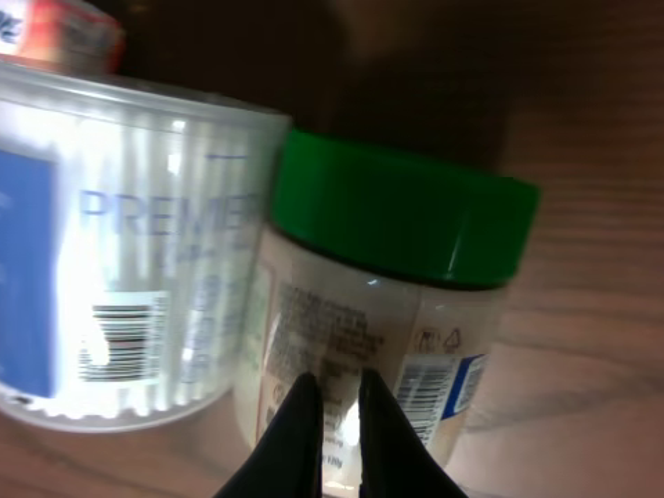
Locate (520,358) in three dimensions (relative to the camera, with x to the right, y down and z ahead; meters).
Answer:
(0.067, 0.039, 0.158)

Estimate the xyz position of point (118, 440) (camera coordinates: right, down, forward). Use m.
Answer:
(-0.096, 0.086, 0.201)

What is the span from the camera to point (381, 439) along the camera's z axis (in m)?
0.066

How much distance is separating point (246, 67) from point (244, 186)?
0.066 meters

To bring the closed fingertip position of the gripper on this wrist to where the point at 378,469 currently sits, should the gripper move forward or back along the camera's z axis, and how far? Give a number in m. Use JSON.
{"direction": "back", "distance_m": 0.037}

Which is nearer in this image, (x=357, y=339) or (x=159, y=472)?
(x=357, y=339)

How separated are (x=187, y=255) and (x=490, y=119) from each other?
0.333 feet

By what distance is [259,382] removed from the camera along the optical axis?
0.111m

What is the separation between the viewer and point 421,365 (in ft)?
0.313

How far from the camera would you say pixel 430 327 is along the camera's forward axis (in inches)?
3.68

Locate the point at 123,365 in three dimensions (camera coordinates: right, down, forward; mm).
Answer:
(-49, 28, 105)

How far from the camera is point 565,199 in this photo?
143mm

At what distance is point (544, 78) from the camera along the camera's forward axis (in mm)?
137

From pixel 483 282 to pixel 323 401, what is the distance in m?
0.042

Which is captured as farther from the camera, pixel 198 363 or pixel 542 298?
pixel 542 298

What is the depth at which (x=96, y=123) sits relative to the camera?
8.8 cm

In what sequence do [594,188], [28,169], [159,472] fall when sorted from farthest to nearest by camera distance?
[159,472], [594,188], [28,169]

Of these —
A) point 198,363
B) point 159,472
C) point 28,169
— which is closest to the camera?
point 28,169

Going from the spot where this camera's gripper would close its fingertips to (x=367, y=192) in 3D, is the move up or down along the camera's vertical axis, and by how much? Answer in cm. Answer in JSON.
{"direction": "up", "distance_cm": 4.6}

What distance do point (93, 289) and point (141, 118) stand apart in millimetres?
39

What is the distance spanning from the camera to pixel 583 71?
13.4cm

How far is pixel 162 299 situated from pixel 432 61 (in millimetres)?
107

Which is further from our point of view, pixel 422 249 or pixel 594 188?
pixel 594 188

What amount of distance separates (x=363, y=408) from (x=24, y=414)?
8.5cm

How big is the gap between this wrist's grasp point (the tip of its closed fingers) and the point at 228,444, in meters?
0.115

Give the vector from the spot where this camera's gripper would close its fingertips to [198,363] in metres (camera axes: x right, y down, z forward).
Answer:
(-0.034, -0.005, 0.022)

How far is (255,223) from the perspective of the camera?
115 mm
